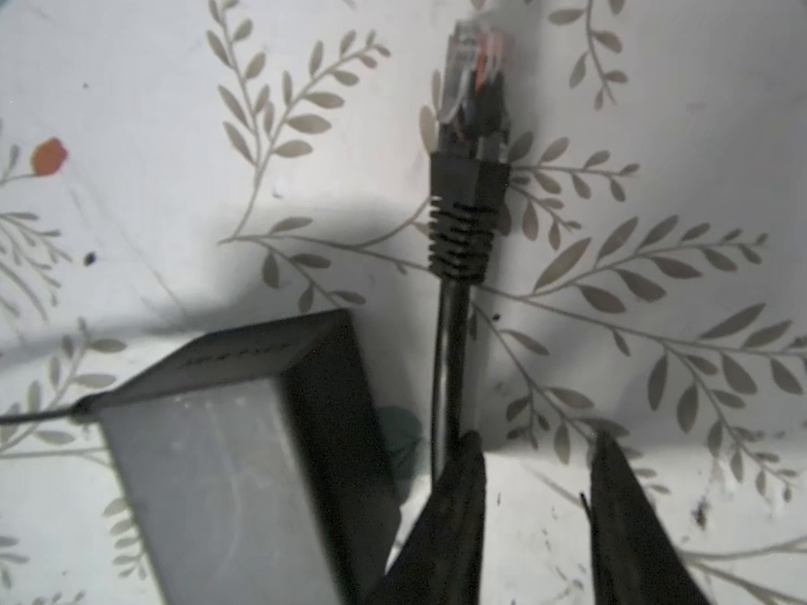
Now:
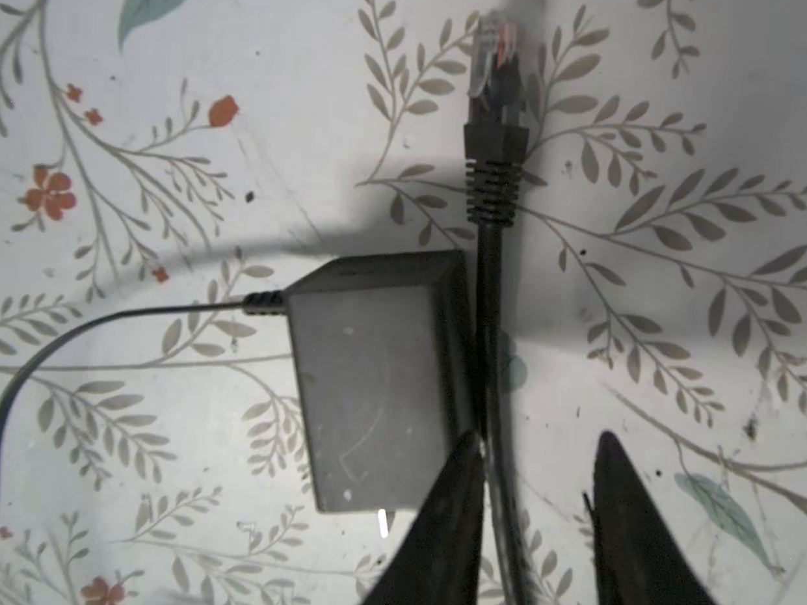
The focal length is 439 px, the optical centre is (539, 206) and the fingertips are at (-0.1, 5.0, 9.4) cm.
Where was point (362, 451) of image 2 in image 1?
[221, 584]
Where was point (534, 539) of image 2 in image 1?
out of view
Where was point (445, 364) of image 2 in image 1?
[316, 467]
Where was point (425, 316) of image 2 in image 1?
[276, 415]
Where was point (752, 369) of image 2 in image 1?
[700, 447]
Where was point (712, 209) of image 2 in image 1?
[648, 265]
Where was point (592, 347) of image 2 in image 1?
[512, 425]
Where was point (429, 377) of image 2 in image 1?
[291, 487]
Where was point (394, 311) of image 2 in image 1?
[234, 413]
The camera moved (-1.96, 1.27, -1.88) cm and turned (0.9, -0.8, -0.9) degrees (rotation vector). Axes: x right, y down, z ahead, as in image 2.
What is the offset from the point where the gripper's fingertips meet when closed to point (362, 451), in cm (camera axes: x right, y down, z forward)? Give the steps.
Match in image 1: (221, 584)
Lens distortion: small
Corrected for the turn = (221, 584) rotated by (-0.9, 0.8, 0.9) degrees = (220, 587)
Shift in x = 220 − 362 = -142 px
Pixels from centre = 220 − 539 = -319 px
Depth = (focal length × move right − pixels from centre × move ahead) / shift = (439 × (-1.96) − (-319) × (-1.88)) / (-142) = (-860.44 − 599.72) / (-142) = -1460.16 / (-142) = 10.3 cm
Right of the camera ≈ -4.1 cm
Down from the camera ≈ 5.4 cm
From the fingertips = (right, down, depth) − fingertips = (-4.1, 5.4, 10.3) − (-0.1, 5.0, 9.4) = (-4.0, 0.4, 0.9) cm
Is that point where the fingertips would close? maybe
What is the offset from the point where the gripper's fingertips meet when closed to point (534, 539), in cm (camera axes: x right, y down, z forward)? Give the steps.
Match in image 1: out of view, so can't triangulate
Depth ≈ 12.6 cm
Right of the camera ≈ -0.1 cm
Down from the camera ≈ 9.0 cm
From the fingertips = (right, down, depth) − fingertips = (-0.1, 9.0, 12.6) − (-0.1, 5.0, 9.4) = (0.0, 4.0, 3.2) cm
Is that point where the fingertips would close? no
